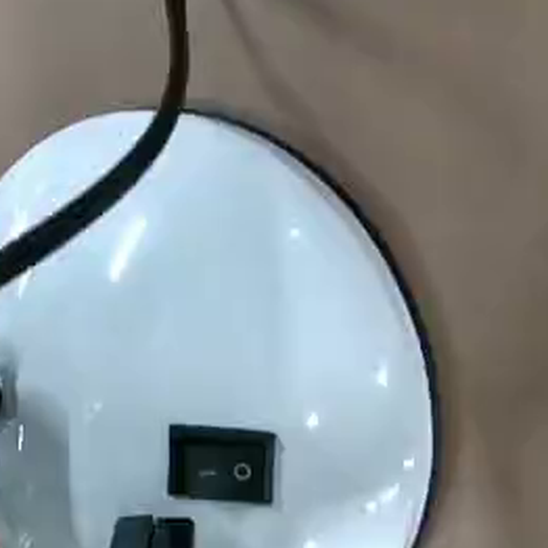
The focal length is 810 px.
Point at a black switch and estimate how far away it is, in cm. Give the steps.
Pixel: (222, 469)
Edge pixels: (218, 500), (224, 427)
Span in pixels = sqrt((224 - 218)**2 + (500 - 427)**2) = 73 px
Real span ~ 1.7 cm
Depth = focal length * real span / span in pixels = 810 * 1.7 / 73 = 18.9 cm
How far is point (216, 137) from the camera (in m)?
0.176
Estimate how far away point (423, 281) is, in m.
0.164
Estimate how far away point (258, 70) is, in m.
0.180
